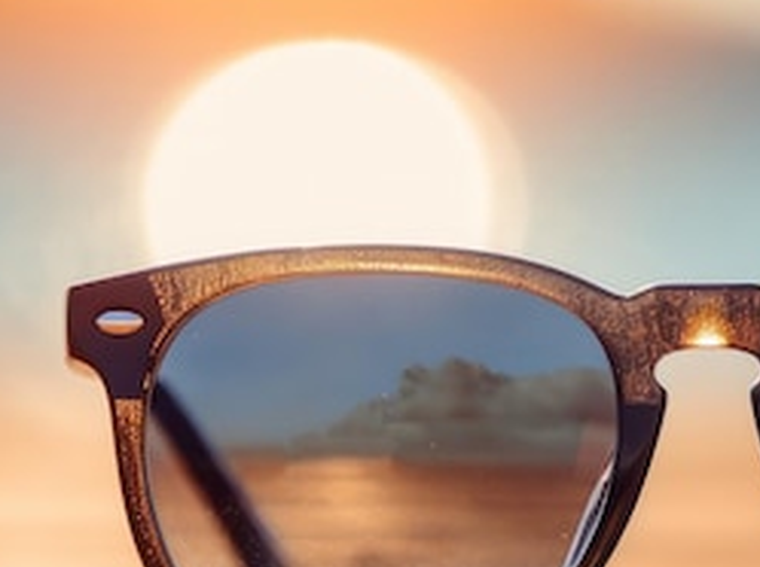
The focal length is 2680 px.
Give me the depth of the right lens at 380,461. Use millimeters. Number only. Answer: 308
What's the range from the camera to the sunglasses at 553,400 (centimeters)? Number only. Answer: 30.8
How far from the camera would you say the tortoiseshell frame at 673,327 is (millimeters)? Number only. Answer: 304
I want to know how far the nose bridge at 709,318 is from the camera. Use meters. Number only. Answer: 0.305
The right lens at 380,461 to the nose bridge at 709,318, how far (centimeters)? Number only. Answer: 4.1
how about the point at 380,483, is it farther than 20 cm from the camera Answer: Yes.
